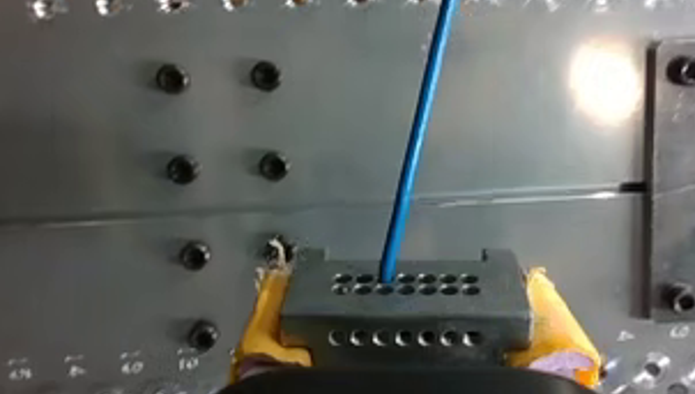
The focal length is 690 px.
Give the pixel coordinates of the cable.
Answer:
(426, 102)

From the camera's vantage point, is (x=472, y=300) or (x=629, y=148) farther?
(x=629, y=148)

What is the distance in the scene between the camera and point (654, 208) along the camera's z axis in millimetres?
235

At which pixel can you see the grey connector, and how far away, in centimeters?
[410, 332], 11.2 centimeters

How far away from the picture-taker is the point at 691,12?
0.23 meters

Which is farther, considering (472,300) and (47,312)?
(47,312)

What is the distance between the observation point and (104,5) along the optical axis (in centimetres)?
22.9

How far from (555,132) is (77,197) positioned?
16.5cm

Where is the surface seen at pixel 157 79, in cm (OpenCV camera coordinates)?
(-6.2, -3.8, 23.2)

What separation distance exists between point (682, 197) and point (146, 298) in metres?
0.19

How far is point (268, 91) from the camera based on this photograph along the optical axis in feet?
0.76

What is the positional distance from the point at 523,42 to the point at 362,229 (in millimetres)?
84

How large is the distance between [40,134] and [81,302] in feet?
0.20

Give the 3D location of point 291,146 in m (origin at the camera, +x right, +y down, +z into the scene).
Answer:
(-0.019, -0.017, 0.237)

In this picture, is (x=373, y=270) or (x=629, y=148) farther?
(x=629, y=148)

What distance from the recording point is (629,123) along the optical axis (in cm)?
23.3

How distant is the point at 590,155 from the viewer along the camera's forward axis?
23.6 centimetres

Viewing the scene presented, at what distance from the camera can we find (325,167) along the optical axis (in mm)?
239

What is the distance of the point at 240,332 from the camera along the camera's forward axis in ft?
0.83
